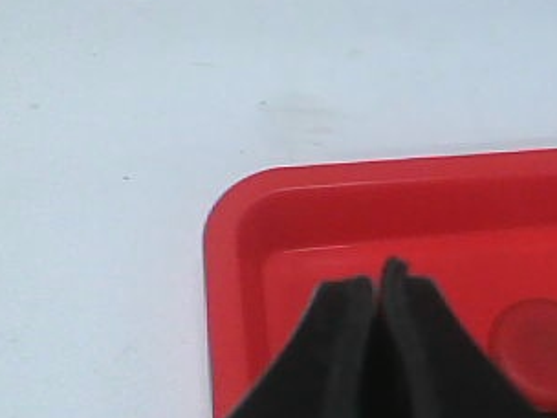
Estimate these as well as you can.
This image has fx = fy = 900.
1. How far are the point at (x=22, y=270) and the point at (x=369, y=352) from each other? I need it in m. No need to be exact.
0.31
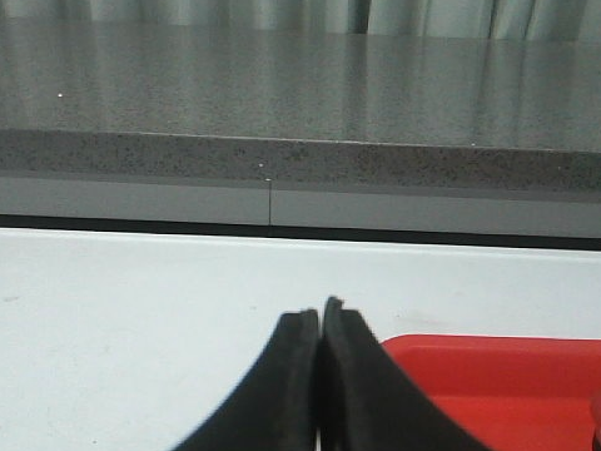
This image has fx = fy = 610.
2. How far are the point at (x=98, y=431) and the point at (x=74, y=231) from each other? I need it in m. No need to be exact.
0.26
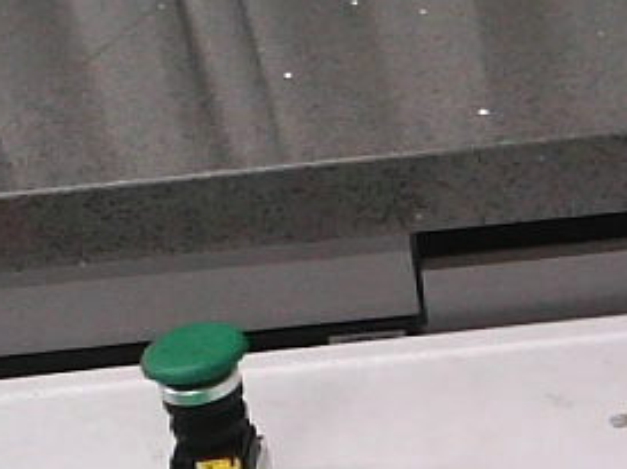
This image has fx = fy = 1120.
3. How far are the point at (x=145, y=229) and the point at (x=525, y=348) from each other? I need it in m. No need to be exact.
0.19
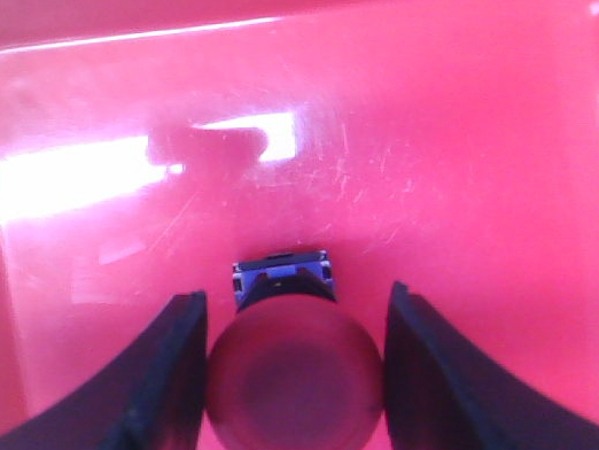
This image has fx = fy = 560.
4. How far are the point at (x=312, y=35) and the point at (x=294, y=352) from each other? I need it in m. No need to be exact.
0.12
